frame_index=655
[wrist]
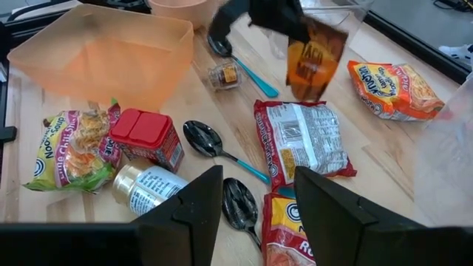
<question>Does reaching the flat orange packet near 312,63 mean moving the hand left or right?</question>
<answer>Right.</answer>
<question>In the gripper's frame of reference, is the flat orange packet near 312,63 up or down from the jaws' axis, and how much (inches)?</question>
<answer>1.2 inches up.</answer>
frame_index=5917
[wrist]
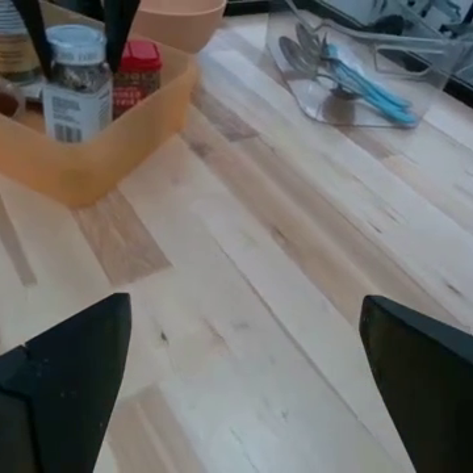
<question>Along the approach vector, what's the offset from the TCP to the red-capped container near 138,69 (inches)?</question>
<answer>11.4 inches.</answer>
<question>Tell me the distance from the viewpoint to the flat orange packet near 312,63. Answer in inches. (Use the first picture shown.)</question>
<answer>13.0 inches.</answer>
